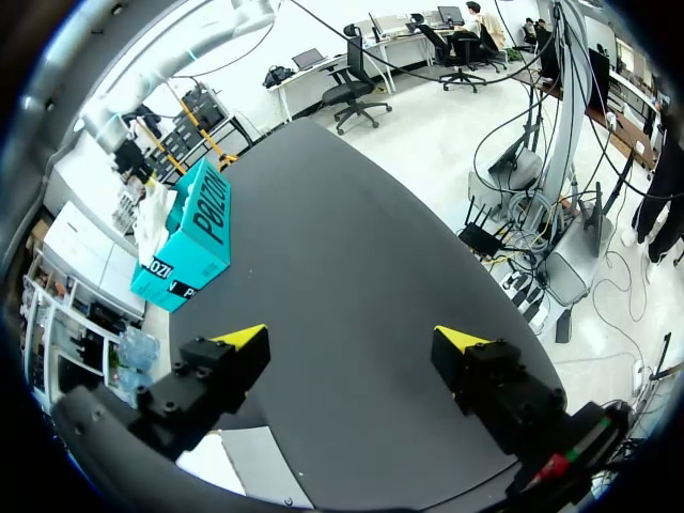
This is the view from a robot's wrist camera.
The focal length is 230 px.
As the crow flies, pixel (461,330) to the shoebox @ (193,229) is 52.2 cm.
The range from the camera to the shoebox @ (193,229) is 40.3 cm.
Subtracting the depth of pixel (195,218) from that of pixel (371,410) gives -18.6 cm.
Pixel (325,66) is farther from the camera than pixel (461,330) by 169.8 cm.
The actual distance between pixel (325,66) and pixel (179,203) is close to 237.1 cm.
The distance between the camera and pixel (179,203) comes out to 66.2 cm.
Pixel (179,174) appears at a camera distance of 257.3 cm.
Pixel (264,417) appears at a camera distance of 27.1 cm.
